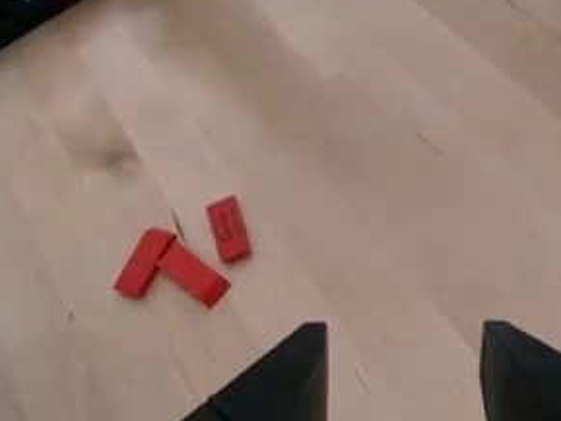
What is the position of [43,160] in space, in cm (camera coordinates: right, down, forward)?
(-17.9, -3.8, 50.9)

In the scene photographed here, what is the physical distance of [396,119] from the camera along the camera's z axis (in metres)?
0.43

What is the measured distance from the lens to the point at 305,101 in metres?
0.46

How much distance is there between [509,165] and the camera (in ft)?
1.25

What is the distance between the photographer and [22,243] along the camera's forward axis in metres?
0.47

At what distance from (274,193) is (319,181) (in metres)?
0.03

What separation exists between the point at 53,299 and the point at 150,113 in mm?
158

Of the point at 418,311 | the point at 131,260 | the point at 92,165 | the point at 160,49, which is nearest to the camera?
the point at 418,311

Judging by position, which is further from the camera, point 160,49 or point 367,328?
point 160,49

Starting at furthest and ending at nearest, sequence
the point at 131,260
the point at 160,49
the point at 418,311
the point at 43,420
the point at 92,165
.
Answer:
1. the point at 160,49
2. the point at 92,165
3. the point at 131,260
4. the point at 43,420
5. the point at 418,311

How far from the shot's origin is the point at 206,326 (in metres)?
0.39

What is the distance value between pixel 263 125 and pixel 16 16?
278mm

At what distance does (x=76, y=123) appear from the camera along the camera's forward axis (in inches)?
20.51

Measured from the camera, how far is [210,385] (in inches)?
14.43

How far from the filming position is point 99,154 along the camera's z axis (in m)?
0.49

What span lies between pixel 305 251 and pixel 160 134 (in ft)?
0.53

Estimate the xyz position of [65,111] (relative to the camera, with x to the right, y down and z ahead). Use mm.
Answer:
(-170, -79, 532)

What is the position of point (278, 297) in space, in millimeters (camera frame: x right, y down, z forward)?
(0, 53, 383)

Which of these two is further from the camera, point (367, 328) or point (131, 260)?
point (131, 260)

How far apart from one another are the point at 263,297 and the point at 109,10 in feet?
1.10

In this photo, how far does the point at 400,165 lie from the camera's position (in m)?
0.41

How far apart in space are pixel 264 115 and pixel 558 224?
0.22 m

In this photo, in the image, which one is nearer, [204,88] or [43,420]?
[43,420]
